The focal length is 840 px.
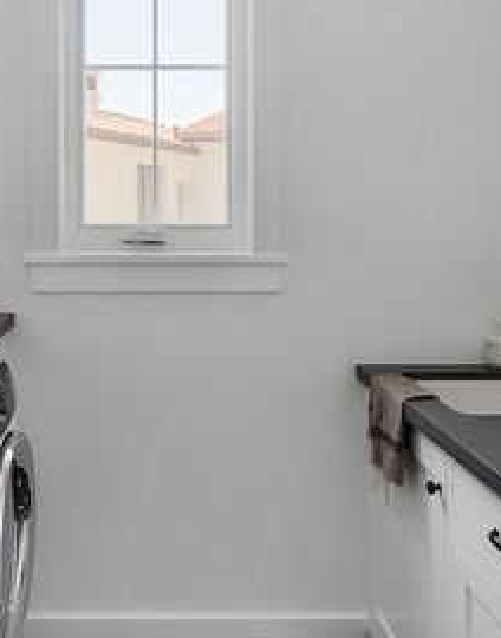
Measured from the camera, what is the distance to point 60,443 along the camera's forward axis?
236 cm

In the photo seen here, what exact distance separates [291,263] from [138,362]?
0.51 m

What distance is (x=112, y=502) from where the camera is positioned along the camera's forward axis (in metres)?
2.40

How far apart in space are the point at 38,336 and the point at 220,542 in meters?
0.77

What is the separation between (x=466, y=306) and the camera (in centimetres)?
243

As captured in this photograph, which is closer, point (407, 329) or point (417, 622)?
point (417, 622)

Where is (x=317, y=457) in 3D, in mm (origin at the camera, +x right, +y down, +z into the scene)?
(180, 376, 2445)

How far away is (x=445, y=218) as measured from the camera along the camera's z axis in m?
2.40

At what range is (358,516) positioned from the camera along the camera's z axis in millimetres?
2483

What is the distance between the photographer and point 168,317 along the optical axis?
7.72 feet

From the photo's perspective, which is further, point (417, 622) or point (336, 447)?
point (336, 447)

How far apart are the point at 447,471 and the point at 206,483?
2.72ft

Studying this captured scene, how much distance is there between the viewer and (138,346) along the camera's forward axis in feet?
7.73

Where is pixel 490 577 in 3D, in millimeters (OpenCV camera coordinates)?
(412, 444, 1591)

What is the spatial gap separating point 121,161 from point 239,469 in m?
0.93

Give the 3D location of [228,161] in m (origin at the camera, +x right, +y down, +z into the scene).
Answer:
(-0.07, -0.46, 2.41)

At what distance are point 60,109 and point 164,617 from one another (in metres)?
1.44

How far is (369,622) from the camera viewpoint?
8.12 feet

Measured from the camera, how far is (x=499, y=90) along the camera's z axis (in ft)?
7.73

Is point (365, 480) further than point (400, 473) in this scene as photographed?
Yes

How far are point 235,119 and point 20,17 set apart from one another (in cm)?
67
